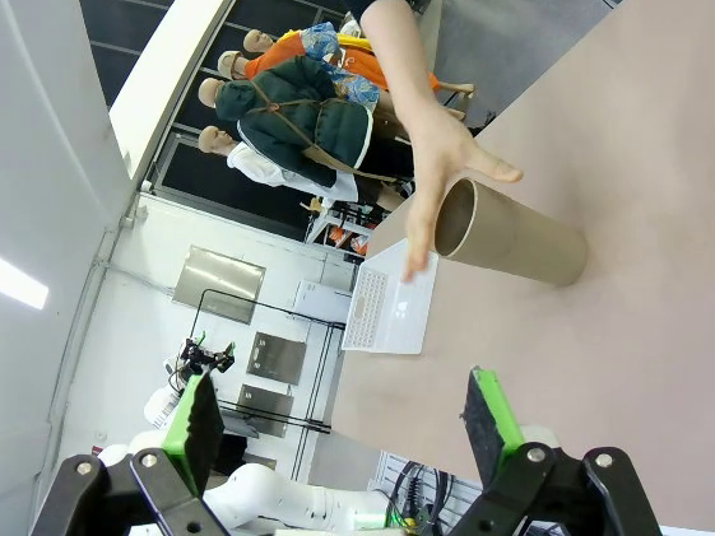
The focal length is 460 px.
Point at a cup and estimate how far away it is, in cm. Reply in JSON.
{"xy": [516, 241], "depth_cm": 43.8}
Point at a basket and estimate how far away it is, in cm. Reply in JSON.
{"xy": [368, 307], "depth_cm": 106.6}
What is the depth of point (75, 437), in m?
3.24
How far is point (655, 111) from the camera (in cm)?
39.6
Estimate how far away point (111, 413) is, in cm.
341.8
